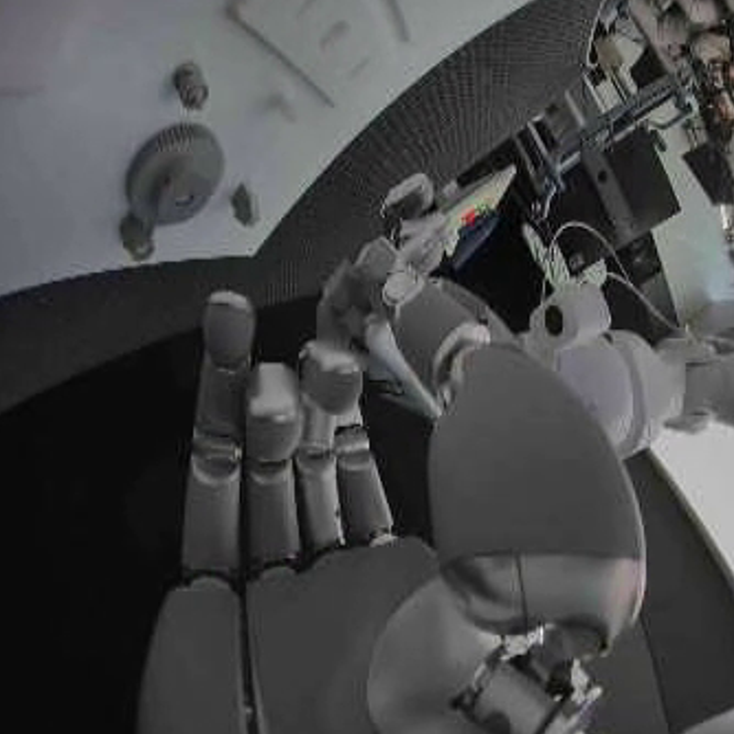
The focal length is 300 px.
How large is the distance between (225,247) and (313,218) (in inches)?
4.68

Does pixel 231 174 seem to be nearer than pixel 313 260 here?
Yes

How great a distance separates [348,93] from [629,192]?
1.136 meters

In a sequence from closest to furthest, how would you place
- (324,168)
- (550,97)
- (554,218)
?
1. (324,168)
2. (550,97)
3. (554,218)

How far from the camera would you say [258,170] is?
0.200 metres

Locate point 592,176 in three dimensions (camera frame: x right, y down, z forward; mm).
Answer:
(784, -550, 777)

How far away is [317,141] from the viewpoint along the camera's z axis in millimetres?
215

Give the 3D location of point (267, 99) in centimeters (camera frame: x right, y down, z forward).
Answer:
(-6.3, -12.8, 14.8)

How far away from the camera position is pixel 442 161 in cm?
41.9

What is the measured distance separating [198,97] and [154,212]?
0.067 m

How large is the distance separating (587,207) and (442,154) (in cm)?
83.5

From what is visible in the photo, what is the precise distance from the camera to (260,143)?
0.178 meters

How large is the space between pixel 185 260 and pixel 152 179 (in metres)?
0.116

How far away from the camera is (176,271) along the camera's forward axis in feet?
0.768

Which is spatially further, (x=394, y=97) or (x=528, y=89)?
(x=528, y=89)

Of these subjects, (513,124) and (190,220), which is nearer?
(190,220)

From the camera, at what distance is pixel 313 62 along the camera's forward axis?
13.5 cm

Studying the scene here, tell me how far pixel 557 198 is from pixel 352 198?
3.192 feet

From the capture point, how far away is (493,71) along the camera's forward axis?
243 mm

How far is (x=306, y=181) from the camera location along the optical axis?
259 millimetres

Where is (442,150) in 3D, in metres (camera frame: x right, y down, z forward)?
(0.106, -0.254, 0.381)

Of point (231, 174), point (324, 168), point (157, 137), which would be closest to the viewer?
point (157, 137)

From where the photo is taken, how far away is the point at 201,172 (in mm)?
143
